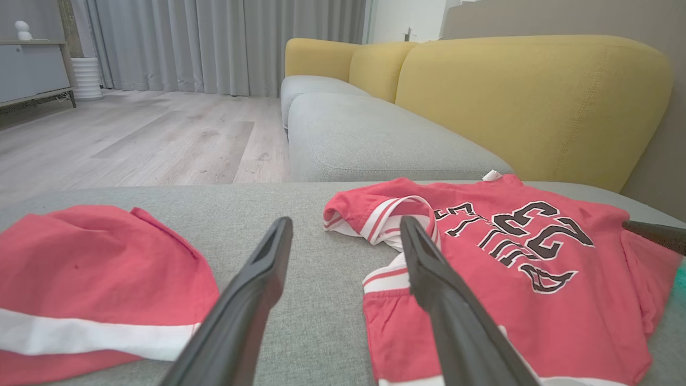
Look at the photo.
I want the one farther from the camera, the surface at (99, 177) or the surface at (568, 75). the surface at (99, 177)
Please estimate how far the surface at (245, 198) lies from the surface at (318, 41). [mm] 2628 mm
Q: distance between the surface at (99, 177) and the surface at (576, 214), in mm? 1559 mm
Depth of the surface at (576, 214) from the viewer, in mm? 332 mm
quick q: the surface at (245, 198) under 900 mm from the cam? yes
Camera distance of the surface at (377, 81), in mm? 1845 mm
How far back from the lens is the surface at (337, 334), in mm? 181 mm
